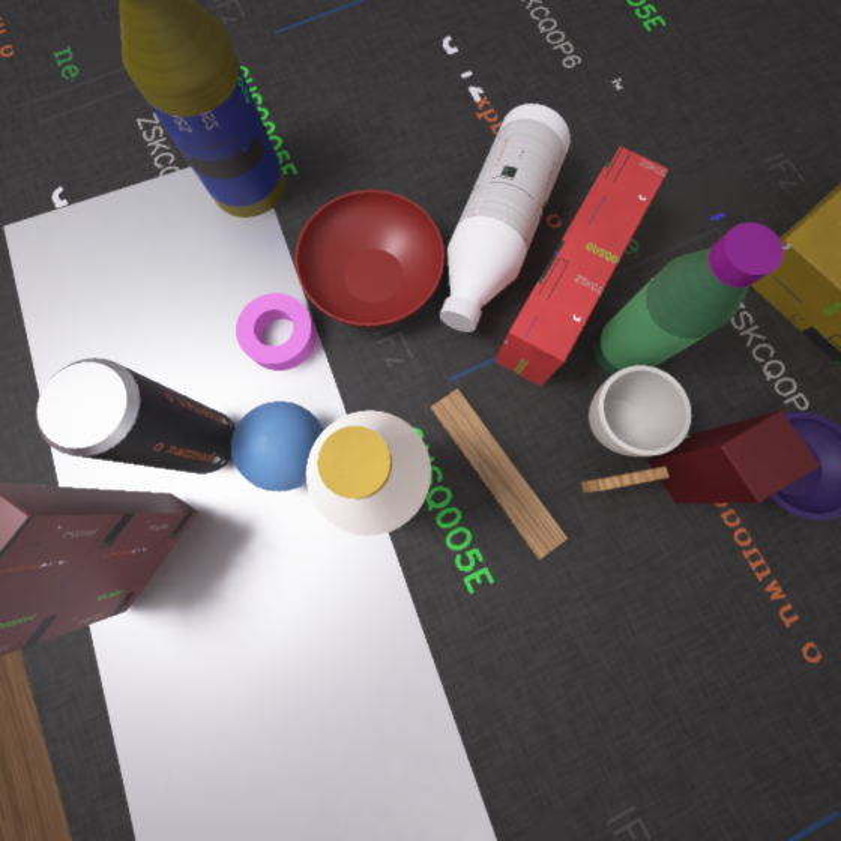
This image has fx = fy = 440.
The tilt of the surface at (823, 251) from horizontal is 0°.
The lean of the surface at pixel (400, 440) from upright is 30°.
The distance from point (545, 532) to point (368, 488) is 0.205 m.
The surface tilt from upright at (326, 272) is 60°.
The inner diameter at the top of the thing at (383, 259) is 0.116 m.
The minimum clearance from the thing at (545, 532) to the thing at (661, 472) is 0.034 m.
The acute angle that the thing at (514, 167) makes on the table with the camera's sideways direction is 68°.
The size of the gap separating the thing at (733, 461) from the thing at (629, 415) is 0.006 m.
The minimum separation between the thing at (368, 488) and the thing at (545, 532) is 0.031 m.
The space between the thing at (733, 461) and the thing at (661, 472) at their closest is 0.008 m.
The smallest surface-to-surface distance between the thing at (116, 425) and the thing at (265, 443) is 0.011 m.
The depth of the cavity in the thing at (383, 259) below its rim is 0.031 m.
